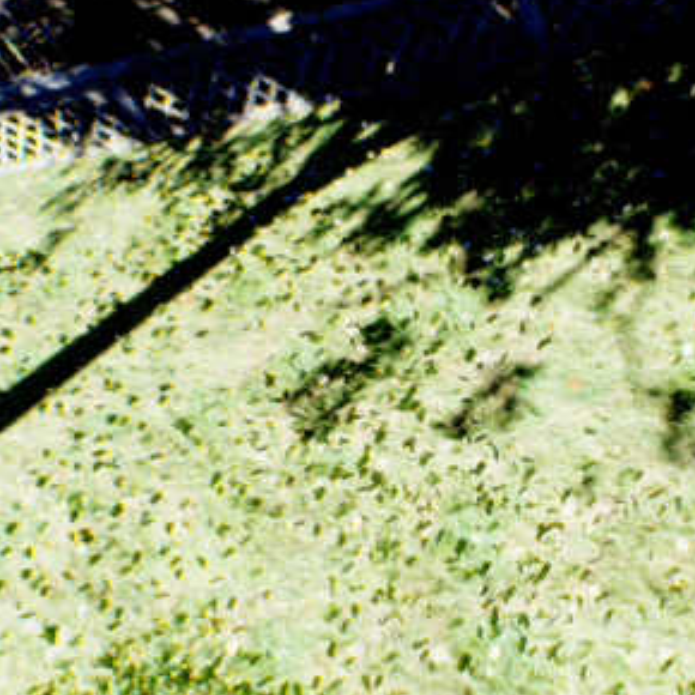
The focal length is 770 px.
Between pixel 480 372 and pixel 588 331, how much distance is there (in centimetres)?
85

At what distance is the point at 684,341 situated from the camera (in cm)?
496

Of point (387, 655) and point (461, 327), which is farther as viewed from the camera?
point (461, 327)

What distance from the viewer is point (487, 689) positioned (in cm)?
404

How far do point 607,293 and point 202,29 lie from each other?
5.76m

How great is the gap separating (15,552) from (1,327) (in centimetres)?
318

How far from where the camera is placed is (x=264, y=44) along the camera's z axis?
9.13 m

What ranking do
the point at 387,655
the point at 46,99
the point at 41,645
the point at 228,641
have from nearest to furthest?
the point at 387,655, the point at 228,641, the point at 41,645, the point at 46,99

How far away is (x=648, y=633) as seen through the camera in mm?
3804

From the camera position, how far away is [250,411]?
646 centimetres

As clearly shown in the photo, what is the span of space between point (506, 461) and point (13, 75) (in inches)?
352

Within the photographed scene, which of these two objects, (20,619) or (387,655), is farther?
(20,619)

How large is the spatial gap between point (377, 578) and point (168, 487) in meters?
2.11

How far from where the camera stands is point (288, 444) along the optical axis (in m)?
6.01

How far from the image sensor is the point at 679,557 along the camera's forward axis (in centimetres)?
399

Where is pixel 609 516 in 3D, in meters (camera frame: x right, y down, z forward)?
(1.59, 1.03, 4.33)

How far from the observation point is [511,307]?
5.92 metres

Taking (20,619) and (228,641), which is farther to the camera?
(20,619)

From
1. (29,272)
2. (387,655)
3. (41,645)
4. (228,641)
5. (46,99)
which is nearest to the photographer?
(387,655)

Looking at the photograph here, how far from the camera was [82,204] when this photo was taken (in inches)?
404

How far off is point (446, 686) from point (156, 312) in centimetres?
487

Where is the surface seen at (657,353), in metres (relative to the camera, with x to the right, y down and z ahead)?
(2.16, 0.04, 4.99)

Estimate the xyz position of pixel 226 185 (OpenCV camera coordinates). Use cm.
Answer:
(-120, -173, 913)
